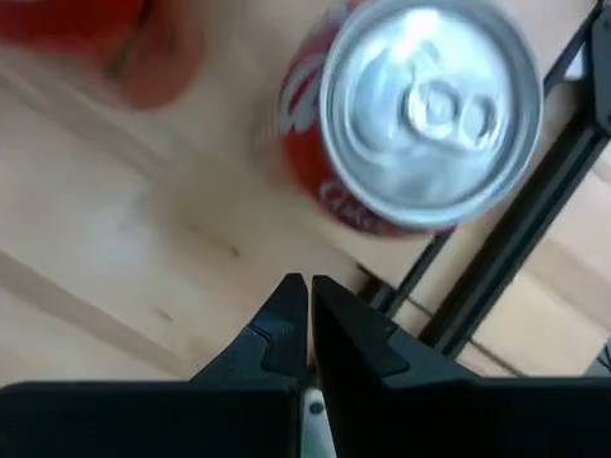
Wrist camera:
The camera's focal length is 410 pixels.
Input: By how much does the camera's distance to the spot at (130, 194) exceed its distance to the spot at (475, 79)? Reply in plain English.
Output: That's about 14.6 centimetres.
Input: If I'm looking through this camera, how far away is the spot at (225, 267)? Reply in plain English.
Output: It's roughly 25.9 centimetres from the lens.
Input: If you measured from the camera, would the spot at (439, 22) or the spot at (303, 263) be closer? Reply in plain English.
Output: That's the spot at (439, 22).
Input: What's the distance to the spot at (536, 178) from the camera position? Reply in plain English.
Output: Maybe 28.5 centimetres.
Input: Please report the distance between the lens and the spot at (215, 61). Reply in plain English.
Output: The camera is 20.0 centimetres from the spot at (215, 61).
